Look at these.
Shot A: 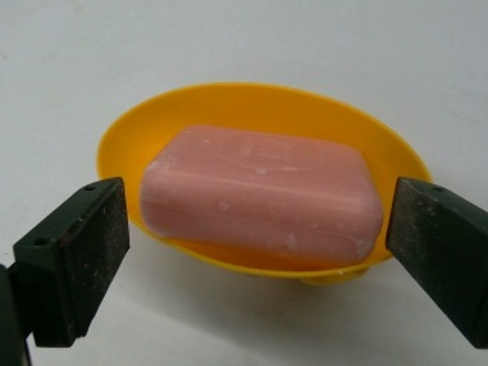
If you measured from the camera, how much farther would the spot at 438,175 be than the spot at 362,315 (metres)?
0.026 m.
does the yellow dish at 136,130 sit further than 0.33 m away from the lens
No.
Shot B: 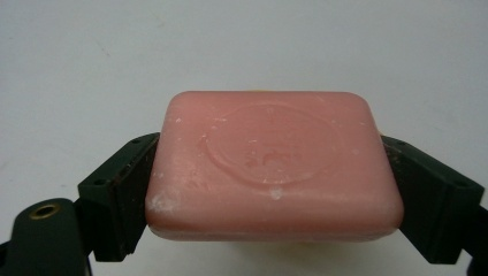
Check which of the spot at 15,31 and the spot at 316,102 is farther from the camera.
The spot at 15,31.
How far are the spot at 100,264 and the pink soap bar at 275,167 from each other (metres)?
0.169 m.
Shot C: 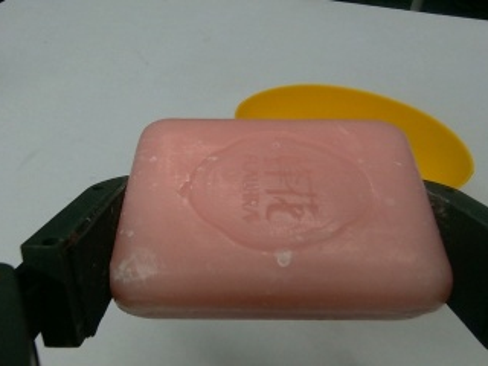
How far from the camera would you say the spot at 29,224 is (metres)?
0.236 m.
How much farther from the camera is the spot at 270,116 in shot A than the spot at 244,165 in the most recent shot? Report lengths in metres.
0.062 m.
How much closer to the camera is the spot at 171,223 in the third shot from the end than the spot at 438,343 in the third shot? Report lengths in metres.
0.059 m.
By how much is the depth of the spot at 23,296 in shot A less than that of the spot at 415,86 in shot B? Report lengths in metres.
0.152 m.
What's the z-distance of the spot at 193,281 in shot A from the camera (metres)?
0.163 m.
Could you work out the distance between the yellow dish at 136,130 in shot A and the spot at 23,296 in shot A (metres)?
0.093 m.
